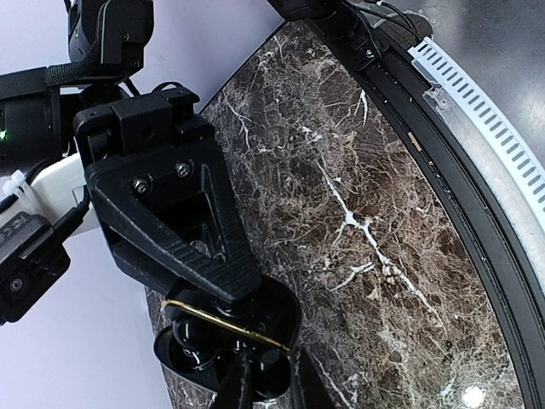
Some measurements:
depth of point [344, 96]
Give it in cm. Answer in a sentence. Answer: Point [344, 96] appears at a camera distance of 40.6 centimetres.
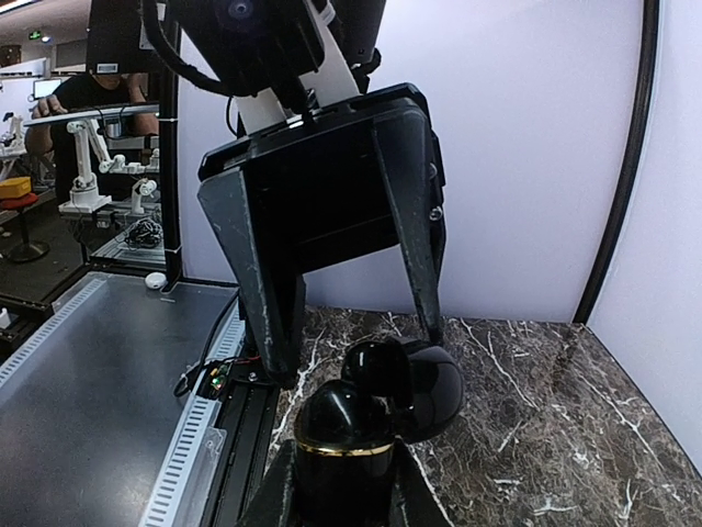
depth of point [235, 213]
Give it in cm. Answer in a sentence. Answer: Point [235, 213] appears at a camera distance of 12.7 centimetres.
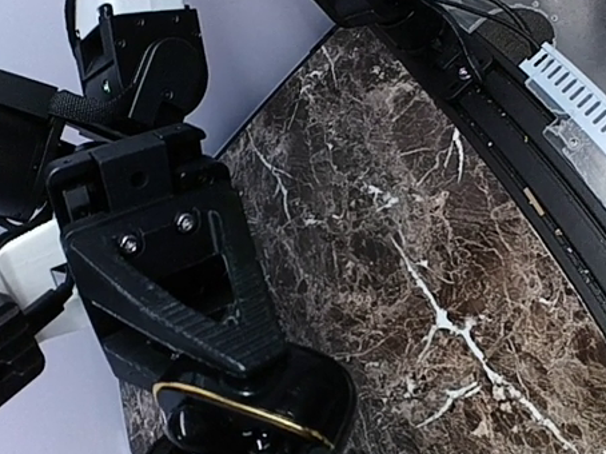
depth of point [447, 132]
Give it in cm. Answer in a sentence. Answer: Point [447, 132] appears at a camera distance of 43.7 centimetres.
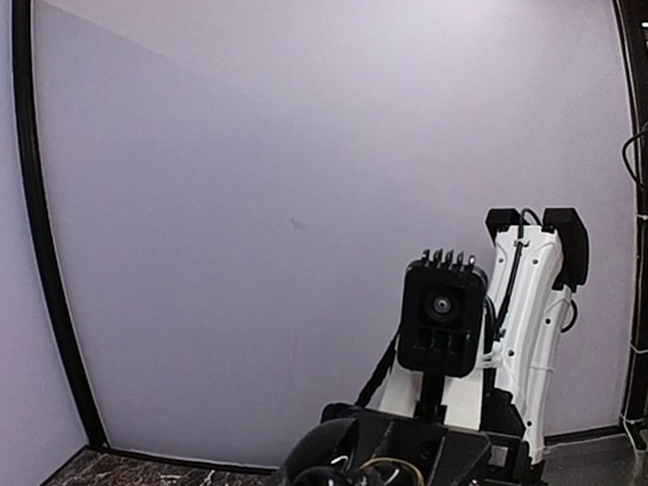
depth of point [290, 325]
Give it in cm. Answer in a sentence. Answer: Point [290, 325] appears at a camera distance of 69.4 centimetres.
